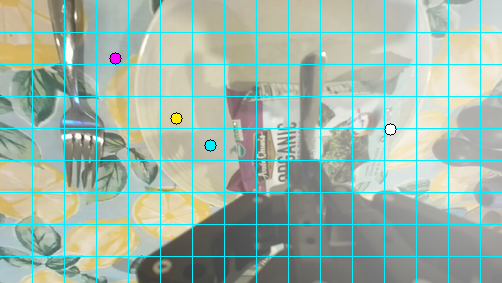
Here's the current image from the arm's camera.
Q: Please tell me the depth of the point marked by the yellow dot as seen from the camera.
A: Its depth is about 21.7 cm.
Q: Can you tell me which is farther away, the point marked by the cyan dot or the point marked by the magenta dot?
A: The point marked by the cyan dot is deeper.
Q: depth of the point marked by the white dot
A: Roughly 20.6 cm.
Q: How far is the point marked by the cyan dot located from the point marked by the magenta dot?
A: About 9.5 cm.
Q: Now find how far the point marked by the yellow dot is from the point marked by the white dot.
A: Roughly 15.6 cm.
